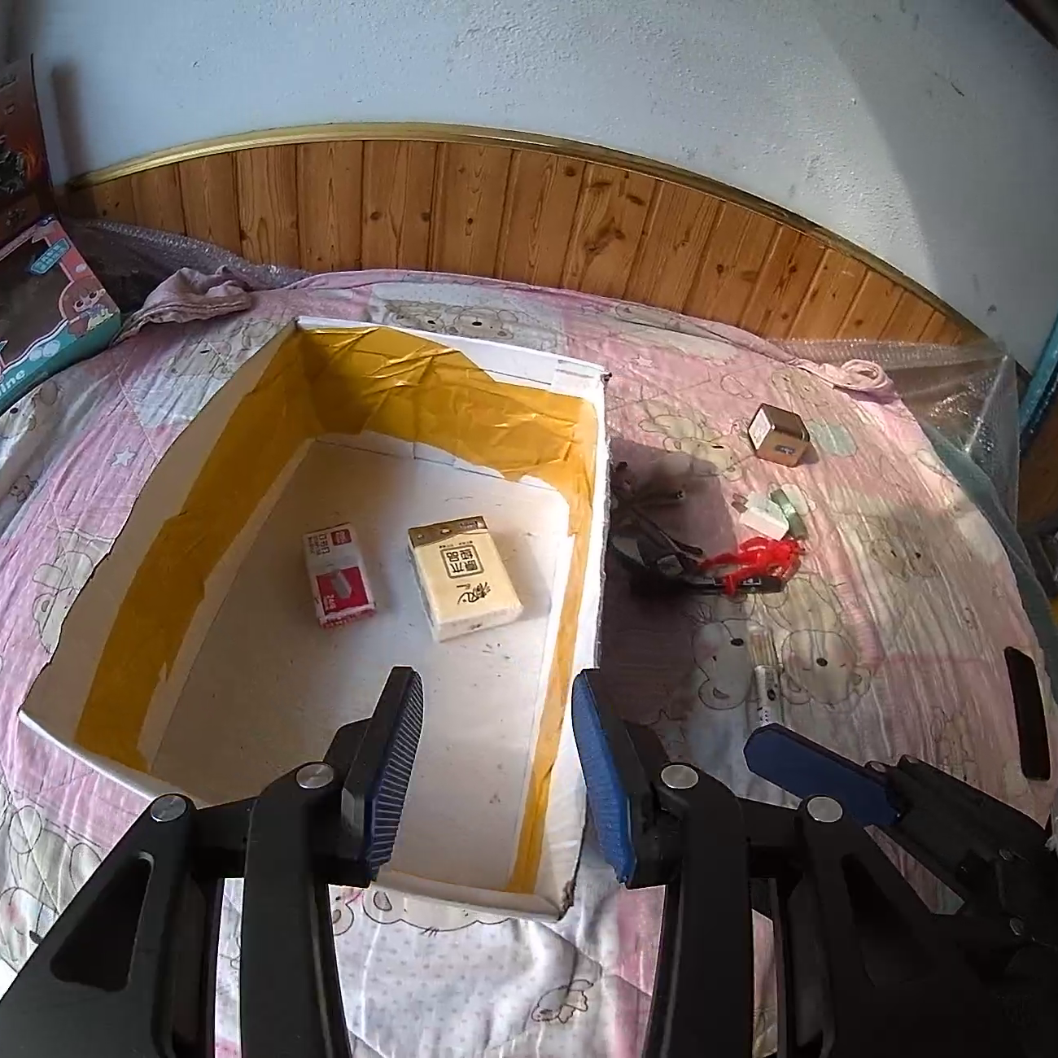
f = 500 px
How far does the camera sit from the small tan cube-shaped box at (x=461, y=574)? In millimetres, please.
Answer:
Around 313 mm.
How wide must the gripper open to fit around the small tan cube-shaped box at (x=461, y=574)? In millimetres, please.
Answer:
Around 56 mm.
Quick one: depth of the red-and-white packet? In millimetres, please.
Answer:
Around 318 mm.
